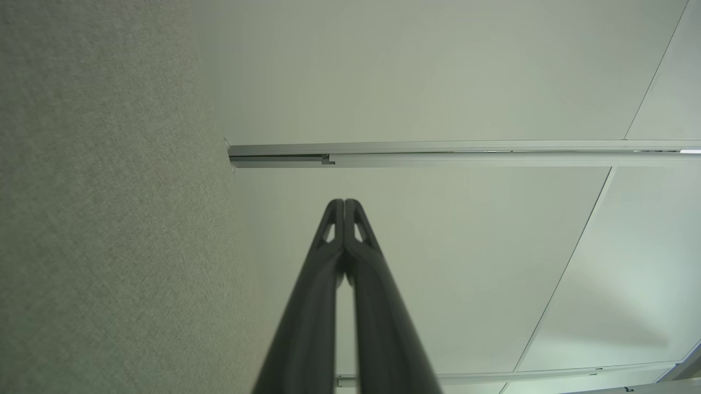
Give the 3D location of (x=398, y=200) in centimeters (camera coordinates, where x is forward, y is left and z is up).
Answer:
(73.7, -13.8, -3.0)

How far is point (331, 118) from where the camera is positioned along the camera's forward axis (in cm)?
63.2

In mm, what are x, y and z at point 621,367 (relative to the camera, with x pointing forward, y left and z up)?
(1075, -1191, -779)

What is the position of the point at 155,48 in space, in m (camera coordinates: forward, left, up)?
(0.226, 0.169, 0.123)

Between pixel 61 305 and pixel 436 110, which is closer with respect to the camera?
pixel 61 305

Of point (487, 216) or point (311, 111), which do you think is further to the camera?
point (487, 216)

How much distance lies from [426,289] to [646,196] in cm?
68.9

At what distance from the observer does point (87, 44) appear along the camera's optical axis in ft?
0.53

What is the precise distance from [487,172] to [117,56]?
2.433ft

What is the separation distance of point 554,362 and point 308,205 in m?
1.24

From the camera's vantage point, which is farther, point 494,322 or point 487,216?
point 494,322

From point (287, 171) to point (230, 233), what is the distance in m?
0.36

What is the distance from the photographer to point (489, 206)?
74.3cm

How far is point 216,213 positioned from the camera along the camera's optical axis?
0.32 meters

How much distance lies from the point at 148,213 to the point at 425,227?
0.69 metres

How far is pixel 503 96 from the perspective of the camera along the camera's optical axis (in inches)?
23.60

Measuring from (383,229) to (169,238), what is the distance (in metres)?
0.61

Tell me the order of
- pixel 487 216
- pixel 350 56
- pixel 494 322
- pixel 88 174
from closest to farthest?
pixel 88 174
pixel 350 56
pixel 487 216
pixel 494 322

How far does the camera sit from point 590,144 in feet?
2.10

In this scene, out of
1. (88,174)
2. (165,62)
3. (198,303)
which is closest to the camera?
(88,174)

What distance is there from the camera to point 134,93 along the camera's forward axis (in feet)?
0.66

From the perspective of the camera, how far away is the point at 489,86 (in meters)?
0.59

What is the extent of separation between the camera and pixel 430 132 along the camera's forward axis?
2.112 feet
